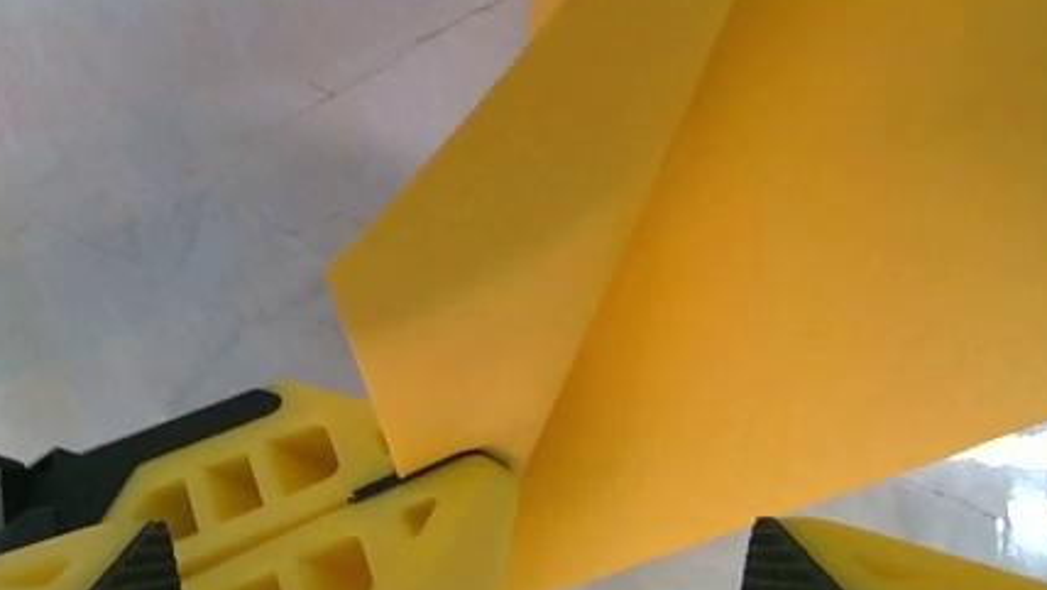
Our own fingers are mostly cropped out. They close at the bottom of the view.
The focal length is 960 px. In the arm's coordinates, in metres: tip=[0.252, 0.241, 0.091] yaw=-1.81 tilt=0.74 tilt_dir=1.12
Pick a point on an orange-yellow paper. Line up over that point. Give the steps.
Orange-yellow paper: pixel (876, 265)
Going straight down, the gripper lands at: (797, 310)
Offset right in the image: about 0.011 m
Offset up in the image: about 0.010 m
Image right, in the arm's axes = (cos(yaw), sin(yaw)) = (cos(-1.81), sin(-1.81)) = (-0.237, -0.972)
Image up, in the arm's axes = (-sin(yaw), cos(yaw)) = (0.972, -0.237)
Move = offset right * image right + offset up * image up = 0.011 * (-0.237, -0.972) + 0.010 * (0.972, -0.237) = (0.007, -0.013) m
Target = tip + move = (0.252, 0.241) + (0.007, -0.013) = (0.259, 0.228) m
Length of the move = sqrt(0.007^2 + (-0.013)^2) = 0.015 m
Lined up before moving (within 0.02 m)? 0.015 < 0.02, so yes
